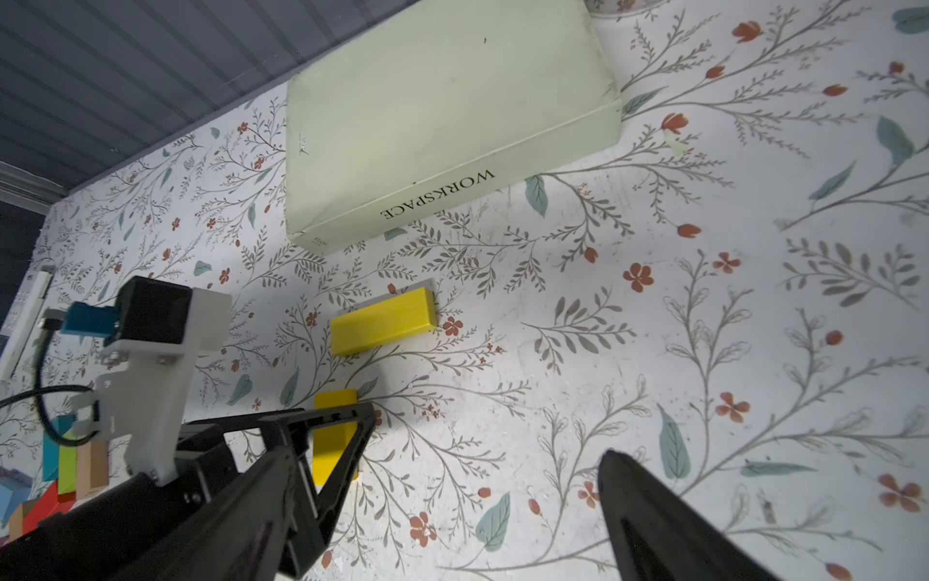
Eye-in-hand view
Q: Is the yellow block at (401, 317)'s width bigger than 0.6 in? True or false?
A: True
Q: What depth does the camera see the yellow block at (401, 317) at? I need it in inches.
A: 9.8 in.
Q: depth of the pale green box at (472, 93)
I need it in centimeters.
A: It's roughly 24.5 cm from the lens.
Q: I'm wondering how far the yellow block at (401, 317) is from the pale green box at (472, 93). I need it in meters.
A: Close to 0.166 m.
